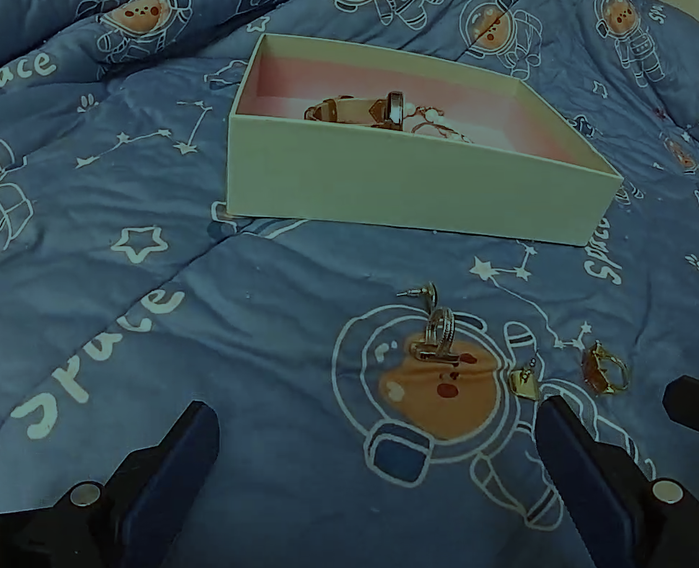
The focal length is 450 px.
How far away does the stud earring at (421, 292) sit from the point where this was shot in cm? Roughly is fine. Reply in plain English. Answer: The depth of the stud earring at (421, 292) is 18 cm.
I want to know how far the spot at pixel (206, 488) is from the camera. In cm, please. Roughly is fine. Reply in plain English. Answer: Relative to the camera, the spot at pixel (206, 488) sits at a depth of 10 cm.
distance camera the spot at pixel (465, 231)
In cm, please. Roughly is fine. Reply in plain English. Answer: The camera sees the spot at pixel (465, 231) at a depth of 22 cm.
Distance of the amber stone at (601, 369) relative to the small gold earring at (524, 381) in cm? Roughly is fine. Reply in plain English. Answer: A string stretched from the small gold earring at (524, 381) to the amber stone at (601, 369) would measure 4 cm.
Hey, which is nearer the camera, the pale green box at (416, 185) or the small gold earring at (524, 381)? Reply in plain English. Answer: Of the two, the pale green box at (416, 185) and the small gold earring at (524, 381), the one nearest the camera is the small gold earring.
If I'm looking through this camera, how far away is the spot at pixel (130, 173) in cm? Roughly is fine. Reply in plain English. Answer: Seen from the camera, the spot at pixel (130, 173) lies at a depth of 19 cm.
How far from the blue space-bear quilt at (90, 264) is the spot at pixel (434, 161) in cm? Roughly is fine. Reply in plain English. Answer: A straight line from the spot at pixel (434, 161) to the blue space-bear quilt at (90, 264) would be 15 cm long.
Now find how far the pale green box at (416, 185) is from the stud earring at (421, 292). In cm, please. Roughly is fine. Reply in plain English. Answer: distance from the stud earring at (421, 292) to the pale green box at (416, 185) is roughly 5 cm
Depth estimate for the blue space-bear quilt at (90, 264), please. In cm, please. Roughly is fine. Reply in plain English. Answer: Judging by eye, the blue space-bear quilt at (90, 264) is 15 cm from the camera.
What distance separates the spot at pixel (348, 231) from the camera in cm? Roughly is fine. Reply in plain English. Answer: Measured from the camera, the spot at pixel (348, 231) is 20 cm away.
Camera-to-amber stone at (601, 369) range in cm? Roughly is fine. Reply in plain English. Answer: The camera sees the amber stone at (601, 369) at a depth of 16 cm.
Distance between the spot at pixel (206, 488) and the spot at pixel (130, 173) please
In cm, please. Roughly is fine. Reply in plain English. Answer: The distance separating the spot at pixel (206, 488) and the spot at pixel (130, 173) is roughly 16 cm.
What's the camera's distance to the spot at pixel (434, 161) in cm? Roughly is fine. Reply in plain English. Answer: The picture puts the spot at pixel (434, 161) at a depth of 18 cm.
